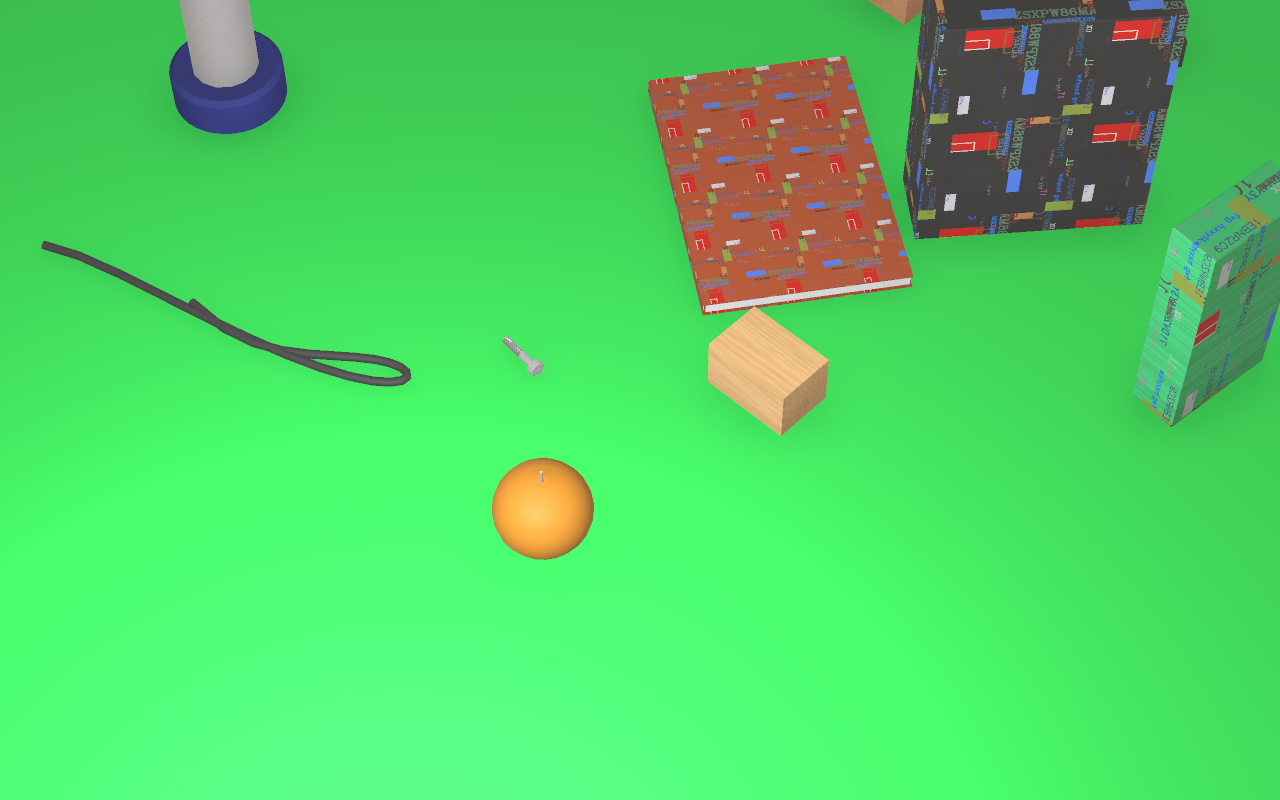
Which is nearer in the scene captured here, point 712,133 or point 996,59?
point 996,59

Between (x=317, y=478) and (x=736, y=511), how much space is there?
28.1 cm

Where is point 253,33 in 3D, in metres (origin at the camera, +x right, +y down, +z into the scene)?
(-0.282, -0.268, 1.909)

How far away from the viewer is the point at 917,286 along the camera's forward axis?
184.8 centimetres

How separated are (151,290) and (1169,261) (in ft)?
2.309

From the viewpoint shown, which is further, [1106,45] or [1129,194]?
[1129,194]

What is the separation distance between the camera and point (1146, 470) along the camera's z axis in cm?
175.1

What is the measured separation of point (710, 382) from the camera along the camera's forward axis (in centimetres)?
179.6

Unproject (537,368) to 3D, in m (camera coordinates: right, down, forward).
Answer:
(-0.070, -0.022, 1.795)

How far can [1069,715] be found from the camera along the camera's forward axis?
1.637 metres

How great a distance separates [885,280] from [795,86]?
7.74 inches

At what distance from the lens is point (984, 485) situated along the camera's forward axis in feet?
5.722

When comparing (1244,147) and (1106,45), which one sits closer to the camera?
(1106,45)

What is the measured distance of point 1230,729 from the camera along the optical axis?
5.350ft

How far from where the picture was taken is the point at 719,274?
184.1 centimetres

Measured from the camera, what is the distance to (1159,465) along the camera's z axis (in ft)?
5.753

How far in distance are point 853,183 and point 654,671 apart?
1.410 ft
